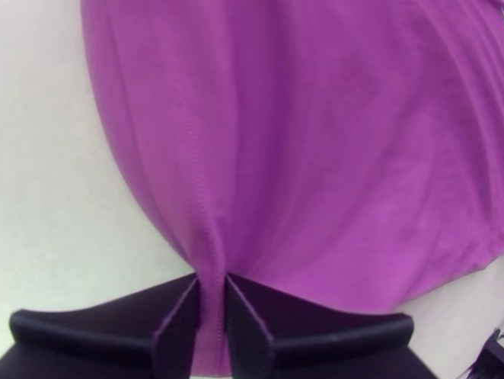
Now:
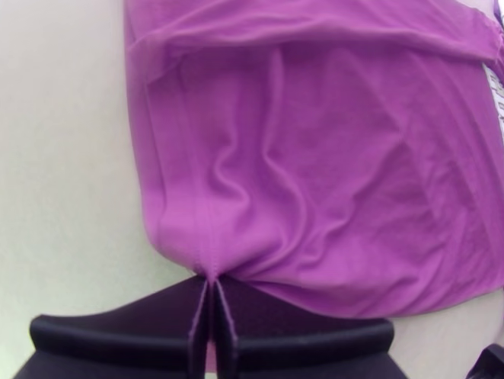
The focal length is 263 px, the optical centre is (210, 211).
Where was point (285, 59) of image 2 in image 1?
out of view
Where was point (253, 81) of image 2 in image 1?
out of view
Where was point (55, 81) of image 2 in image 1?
out of view
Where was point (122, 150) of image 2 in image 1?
[69, 49]
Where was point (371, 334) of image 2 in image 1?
on the gripper
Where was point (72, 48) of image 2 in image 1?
out of view
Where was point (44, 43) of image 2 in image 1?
out of view
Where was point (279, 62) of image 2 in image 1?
out of view
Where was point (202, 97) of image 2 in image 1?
out of view
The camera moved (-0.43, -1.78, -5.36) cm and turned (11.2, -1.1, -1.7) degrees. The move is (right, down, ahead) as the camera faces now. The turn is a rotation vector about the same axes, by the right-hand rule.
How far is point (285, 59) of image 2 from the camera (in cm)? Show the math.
Same point in image 1: out of view, so can't triangulate
Depth by eye ≈ 14.7 cm
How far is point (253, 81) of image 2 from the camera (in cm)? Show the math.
Same point in image 1: out of view, so can't triangulate
Depth by eye ≈ 14.9 cm
